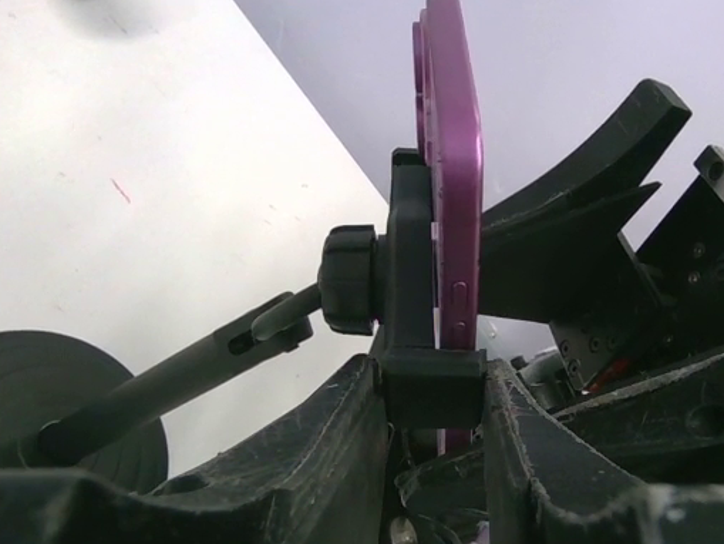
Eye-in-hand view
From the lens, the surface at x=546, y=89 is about 24.6in away.
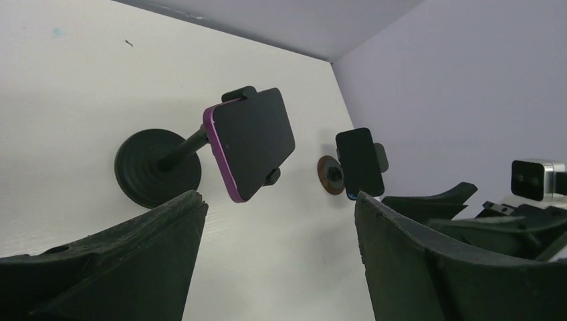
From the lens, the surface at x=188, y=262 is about 4.9in away.
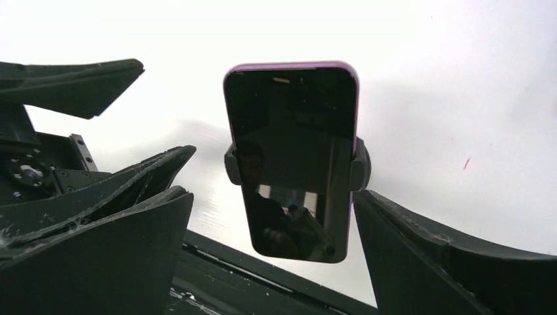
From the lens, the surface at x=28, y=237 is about 5.6in away.
